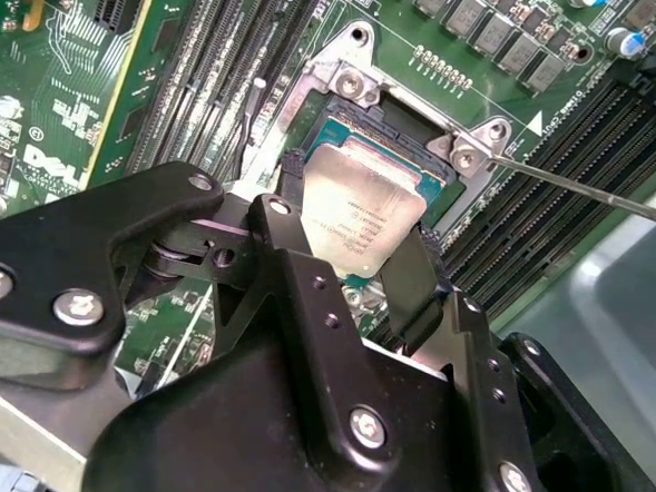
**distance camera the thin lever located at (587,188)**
10.9cm

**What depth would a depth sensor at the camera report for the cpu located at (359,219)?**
15.0cm

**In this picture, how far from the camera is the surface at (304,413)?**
6.5cm

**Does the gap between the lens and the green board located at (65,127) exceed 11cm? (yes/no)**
yes

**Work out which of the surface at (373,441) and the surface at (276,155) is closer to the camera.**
the surface at (373,441)

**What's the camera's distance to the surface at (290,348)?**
7.4cm

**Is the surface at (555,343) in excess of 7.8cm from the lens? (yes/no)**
yes

